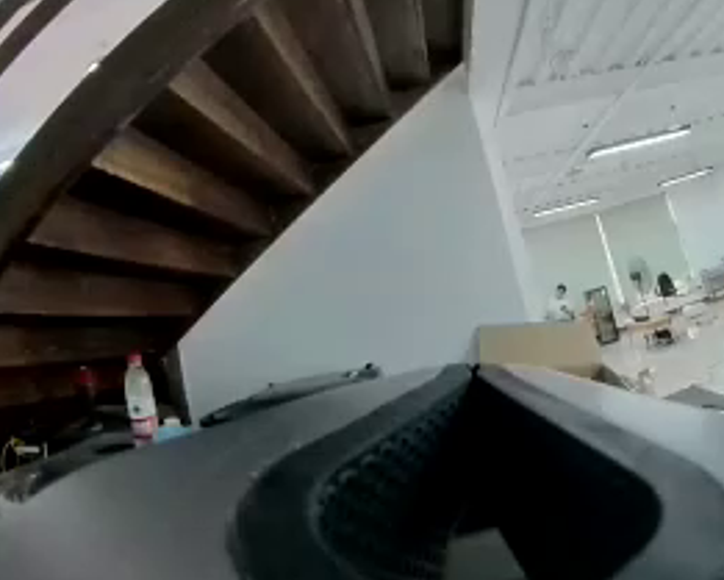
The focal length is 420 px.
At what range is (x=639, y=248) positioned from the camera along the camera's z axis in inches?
189.49

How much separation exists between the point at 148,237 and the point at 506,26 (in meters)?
1.597

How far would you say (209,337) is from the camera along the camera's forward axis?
221.7 centimetres

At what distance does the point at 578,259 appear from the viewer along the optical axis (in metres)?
5.006

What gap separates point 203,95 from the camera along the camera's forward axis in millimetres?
1048

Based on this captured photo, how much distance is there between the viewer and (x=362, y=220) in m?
2.026

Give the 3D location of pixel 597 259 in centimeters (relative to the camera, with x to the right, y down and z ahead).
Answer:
(303.8, -26.5, 494.3)

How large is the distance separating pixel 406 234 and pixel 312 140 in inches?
24.94

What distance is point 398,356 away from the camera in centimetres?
202.5

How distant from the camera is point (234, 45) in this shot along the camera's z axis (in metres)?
0.990

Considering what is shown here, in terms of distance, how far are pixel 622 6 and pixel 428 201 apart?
4.960ft

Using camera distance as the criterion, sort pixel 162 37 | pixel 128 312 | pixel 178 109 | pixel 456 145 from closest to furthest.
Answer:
pixel 162 37 → pixel 178 109 → pixel 128 312 → pixel 456 145

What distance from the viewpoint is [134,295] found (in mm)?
1691

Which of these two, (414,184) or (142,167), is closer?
(142,167)

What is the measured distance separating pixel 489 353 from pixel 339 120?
48.48 inches

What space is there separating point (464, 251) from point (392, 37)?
40.72 inches

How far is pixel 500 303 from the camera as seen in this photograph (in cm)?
193.8

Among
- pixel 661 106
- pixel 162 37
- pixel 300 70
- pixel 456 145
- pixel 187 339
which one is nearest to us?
pixel 162 37

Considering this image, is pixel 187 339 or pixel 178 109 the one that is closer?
pixel 178 109

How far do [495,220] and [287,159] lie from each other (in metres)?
1.001

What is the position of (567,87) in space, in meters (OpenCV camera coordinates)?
(1.390, -1.355, 2.388)

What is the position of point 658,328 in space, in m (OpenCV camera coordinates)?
(4.095, 0.801, 5.140)

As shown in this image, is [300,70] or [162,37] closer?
[162,37]
